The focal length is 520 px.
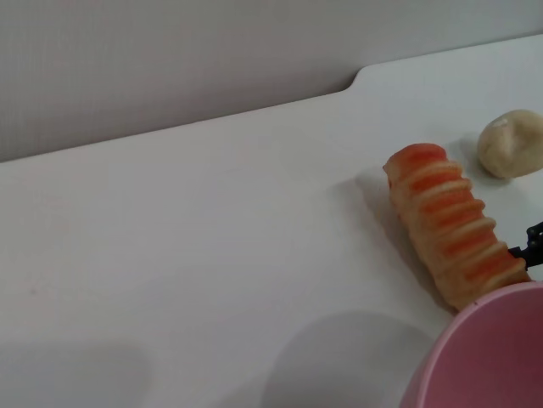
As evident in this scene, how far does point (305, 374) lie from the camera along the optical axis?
27.6 cm

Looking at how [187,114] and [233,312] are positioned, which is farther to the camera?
[187,114]

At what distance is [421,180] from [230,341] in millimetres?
167

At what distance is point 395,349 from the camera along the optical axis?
0.304 m

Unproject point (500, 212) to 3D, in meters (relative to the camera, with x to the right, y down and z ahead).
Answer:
(0.188, 0.005, 0.418)

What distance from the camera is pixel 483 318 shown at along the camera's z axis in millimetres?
214

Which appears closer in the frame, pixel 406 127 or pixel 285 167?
pixel 285 167

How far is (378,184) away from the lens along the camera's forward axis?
39.5cm

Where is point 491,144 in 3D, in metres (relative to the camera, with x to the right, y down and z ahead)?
(0.186, -0.051, 0.431)

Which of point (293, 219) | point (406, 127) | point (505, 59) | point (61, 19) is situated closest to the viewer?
point (61, 19)

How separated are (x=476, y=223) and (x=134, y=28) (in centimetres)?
24.3

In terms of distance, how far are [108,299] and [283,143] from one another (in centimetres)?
18.3

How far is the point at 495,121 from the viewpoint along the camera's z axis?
43.9 cm

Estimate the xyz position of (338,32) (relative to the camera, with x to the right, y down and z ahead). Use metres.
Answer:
(0.061, -0.145, 0.435)

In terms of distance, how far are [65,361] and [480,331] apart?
0.186 metres

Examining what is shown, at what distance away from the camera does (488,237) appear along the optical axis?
0.326 m

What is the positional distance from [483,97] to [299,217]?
29.6cm

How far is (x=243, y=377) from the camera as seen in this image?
0.869 ft

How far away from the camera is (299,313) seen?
30.0 cm

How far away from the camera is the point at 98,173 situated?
1.055 feet

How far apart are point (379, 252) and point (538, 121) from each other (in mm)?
194

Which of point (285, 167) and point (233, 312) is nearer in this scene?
point (233, 312)

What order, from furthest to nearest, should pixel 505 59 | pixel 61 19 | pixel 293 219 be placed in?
pixel 505 59, pixel 293 219, pixel 61 19
